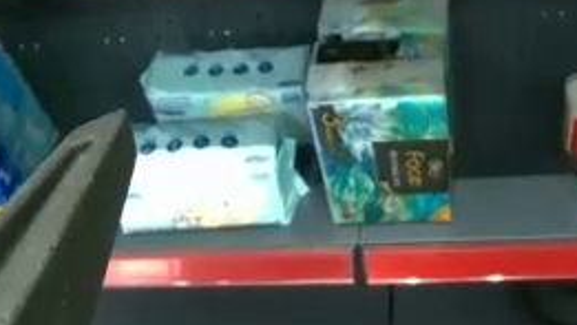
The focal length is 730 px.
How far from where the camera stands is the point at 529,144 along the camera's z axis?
0.841m

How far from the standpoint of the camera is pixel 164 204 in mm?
804

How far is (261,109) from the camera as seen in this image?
0.830 metres

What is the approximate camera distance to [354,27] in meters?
0.736

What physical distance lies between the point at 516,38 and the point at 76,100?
0.608 m

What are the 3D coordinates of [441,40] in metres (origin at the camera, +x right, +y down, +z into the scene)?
(0.151, -0.119, 0.695)

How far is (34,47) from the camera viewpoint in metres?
0.990

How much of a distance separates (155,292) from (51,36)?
0.447m

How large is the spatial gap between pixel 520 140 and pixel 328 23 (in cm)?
28.4

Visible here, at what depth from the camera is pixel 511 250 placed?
0.744 m

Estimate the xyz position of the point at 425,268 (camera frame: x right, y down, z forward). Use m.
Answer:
(0.151, 0.115, 0.769)

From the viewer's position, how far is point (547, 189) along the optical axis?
0.788 metres

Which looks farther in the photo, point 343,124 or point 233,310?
point 233,310

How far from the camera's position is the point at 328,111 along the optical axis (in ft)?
2.212

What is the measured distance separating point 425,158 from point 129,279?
366mm

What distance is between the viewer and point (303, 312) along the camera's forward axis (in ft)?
3.701

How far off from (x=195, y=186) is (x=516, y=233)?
1.136ft

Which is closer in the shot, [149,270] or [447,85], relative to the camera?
[447,85]

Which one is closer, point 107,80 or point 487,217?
point 487,217

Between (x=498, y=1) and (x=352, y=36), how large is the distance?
9.35 inches

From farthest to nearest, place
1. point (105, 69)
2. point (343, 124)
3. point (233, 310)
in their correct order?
point (233, 310) → point (105, 69) → point (343, 124)

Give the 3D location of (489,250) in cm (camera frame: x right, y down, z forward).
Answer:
(21.6, 9.4, 74.8)

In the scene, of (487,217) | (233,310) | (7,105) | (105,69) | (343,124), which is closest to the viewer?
(343,124)
